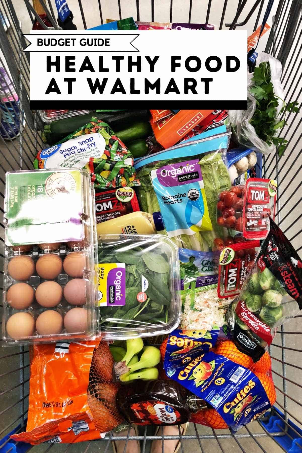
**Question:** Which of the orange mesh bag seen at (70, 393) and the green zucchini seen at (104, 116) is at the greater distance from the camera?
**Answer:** green zucchini

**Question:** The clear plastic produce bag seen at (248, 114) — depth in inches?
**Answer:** 40.4

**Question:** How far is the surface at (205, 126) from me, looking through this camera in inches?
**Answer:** 40.7

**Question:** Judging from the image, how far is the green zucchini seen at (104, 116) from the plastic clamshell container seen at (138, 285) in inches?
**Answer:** 14.5

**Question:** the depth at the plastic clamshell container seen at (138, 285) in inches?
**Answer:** 36.2

